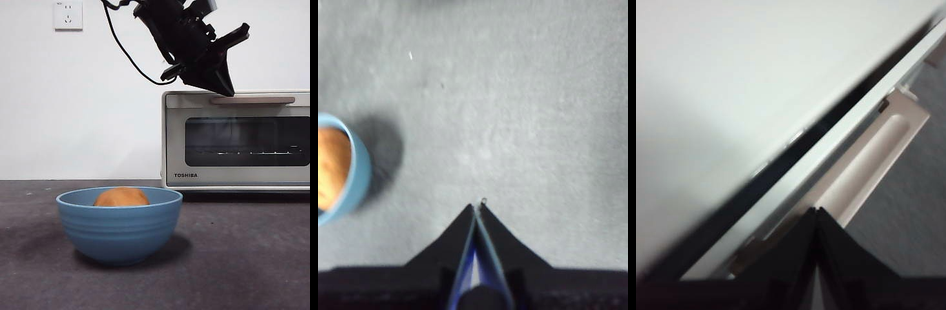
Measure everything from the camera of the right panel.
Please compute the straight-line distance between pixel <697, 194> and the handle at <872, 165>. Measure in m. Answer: 0.080 meters.
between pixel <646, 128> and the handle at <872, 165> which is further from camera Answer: The handle at <872, 165>.
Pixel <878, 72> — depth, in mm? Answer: 184 millimeters.
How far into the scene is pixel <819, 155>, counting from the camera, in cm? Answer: 14.1 centimeters.
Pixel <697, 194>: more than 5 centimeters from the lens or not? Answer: Yep.
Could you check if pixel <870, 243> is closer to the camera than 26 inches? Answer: Yep.
